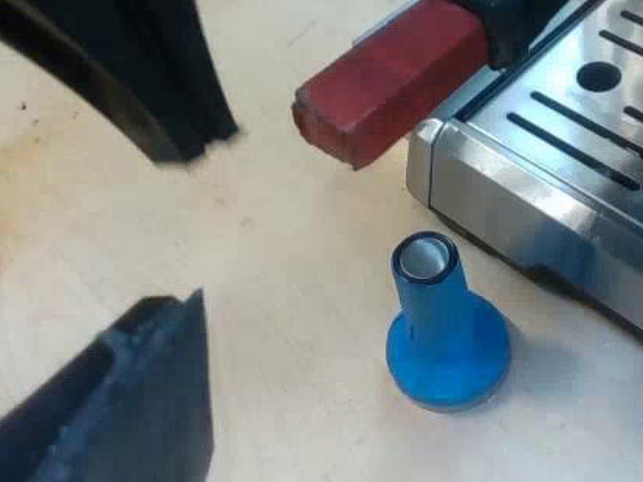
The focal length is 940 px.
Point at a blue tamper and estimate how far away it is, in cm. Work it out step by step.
Pixel: (447, 338)
Edges: (394, 321), (504, 321)
Apparent size = 504 - 394 = 110 px
Real size ~ 4.5 cm
Depth = focal length * real size / apparent size = 940 * 4.5 / 110 = 38.5 cm
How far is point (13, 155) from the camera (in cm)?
51.6
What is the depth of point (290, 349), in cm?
40.3
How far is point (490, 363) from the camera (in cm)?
36.7
